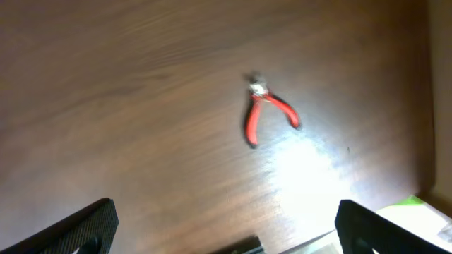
Question: Euclidean distance, fingertips → the pliers seen at column 261, row 94? Measure in centimeters.
Answer: About 24.7 cm.

